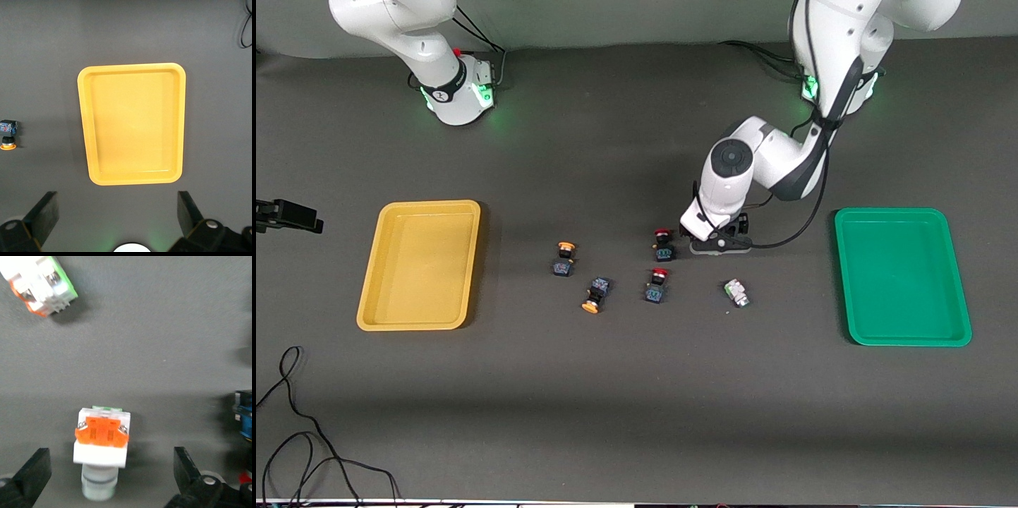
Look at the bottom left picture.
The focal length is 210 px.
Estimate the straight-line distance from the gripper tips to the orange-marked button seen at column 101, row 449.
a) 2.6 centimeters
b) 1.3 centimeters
a) 2.6 centimeters
